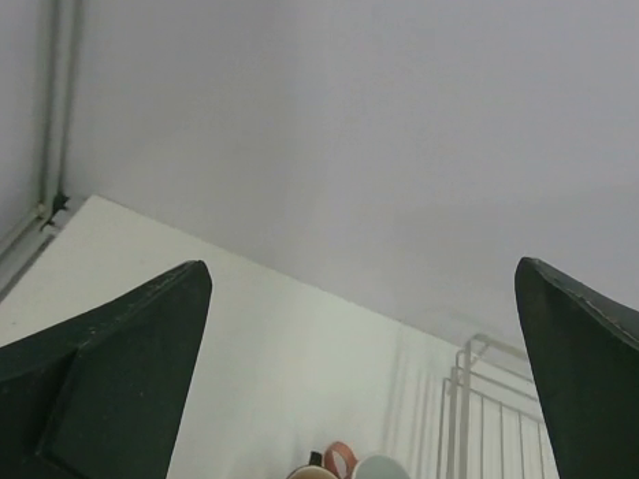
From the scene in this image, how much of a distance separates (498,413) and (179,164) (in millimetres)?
537

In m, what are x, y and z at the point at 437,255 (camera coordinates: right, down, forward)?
(0.149, 0.020, 0.670)

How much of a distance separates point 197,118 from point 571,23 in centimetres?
39.6

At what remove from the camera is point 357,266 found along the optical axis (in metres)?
0.71

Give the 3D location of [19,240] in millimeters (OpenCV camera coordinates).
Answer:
(-362, 0, 671)

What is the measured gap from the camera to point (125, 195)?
710mm

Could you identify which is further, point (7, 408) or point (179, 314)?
point (179, 314)

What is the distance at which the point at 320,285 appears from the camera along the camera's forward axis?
0.76 metres

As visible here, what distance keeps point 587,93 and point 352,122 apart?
0.773 feet

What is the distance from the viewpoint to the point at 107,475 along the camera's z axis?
3.80 inches

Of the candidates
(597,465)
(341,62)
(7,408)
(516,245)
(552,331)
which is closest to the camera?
(7,408)

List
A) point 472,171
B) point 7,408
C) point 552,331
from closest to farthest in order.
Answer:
point 7,408, point 552,331, point 472,171

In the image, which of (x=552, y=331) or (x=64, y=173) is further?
(x=64, y=173)

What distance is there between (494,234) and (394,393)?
24.2cm

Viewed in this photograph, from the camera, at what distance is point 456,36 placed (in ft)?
1.57

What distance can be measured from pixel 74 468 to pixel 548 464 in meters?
0.76

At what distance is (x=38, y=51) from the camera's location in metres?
0.54

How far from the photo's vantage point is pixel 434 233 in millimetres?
646

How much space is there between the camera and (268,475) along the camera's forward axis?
576mm

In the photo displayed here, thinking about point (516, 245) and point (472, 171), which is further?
point (516, 245)

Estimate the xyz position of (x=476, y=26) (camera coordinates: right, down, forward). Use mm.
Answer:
(144, -195, 468)

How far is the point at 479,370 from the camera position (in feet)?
2.53

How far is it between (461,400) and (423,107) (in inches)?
15.93
